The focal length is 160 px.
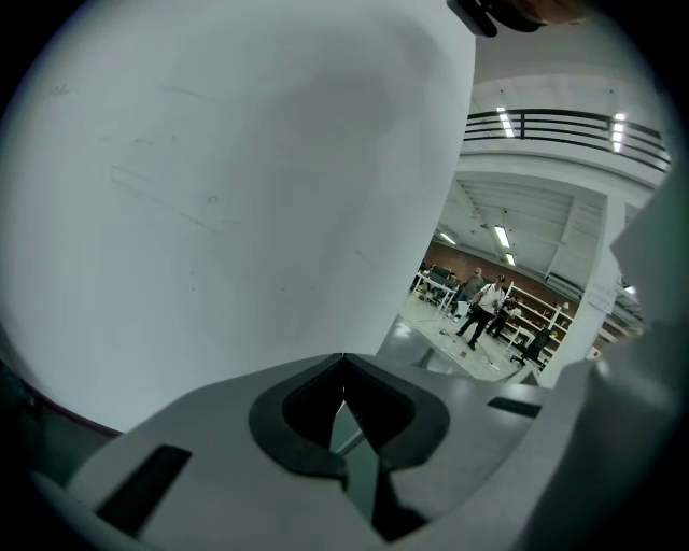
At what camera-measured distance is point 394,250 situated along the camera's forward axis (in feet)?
0.89

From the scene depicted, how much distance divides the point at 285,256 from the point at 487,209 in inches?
194.58

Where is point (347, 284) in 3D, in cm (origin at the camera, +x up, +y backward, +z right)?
(-1.5, -25.1, 0.7)

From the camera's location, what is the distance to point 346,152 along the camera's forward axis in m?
0.17

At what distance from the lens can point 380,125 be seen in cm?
17.1

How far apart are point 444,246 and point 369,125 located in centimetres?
743.6

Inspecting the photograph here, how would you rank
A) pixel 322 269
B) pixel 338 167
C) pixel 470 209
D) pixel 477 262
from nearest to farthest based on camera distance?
pixel 338 167 < pixel 322 269 < pixel 470 209 < pixel 477 262

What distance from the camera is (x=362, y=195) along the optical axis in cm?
20.4

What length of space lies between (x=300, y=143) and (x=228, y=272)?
16.6cm

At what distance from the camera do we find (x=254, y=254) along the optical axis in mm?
172

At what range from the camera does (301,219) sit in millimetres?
182

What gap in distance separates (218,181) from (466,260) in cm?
761.8

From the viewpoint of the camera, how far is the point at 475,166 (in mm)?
1730

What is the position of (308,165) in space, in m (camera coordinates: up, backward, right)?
(0.123, -0.160, -0.038)

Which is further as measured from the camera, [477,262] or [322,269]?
[477,262]

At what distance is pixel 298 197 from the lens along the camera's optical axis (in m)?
0.17

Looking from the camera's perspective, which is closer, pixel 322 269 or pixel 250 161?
pixel 250 161

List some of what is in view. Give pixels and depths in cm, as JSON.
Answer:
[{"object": "wall", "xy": [216, 195], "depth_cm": 13.2}]
